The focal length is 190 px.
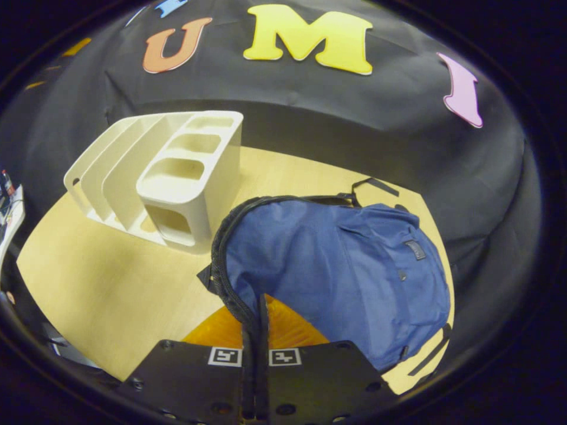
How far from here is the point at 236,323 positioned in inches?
3.62

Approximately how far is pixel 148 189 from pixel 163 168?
58 mm

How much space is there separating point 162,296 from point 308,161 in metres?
0.624

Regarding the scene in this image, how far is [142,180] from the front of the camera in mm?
214

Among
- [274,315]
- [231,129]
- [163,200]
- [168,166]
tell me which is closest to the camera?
[274,315]

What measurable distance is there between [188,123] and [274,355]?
0.412 meters

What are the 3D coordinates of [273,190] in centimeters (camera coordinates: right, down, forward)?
(-2.5, -6.7, 52.1)

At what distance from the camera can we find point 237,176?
1.472 feet

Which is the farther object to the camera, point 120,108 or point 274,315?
point 120,108

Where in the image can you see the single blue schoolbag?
(345, 271)

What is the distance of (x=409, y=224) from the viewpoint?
1.243 ft

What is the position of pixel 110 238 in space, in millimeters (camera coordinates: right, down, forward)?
(-424, 60, 335)

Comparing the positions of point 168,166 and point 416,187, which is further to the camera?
point 416,187

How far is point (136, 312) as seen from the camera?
235 millimetres

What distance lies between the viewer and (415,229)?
379mm

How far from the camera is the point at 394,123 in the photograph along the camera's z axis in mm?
466

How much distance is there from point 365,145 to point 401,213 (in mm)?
307

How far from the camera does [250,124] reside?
23.80 inches
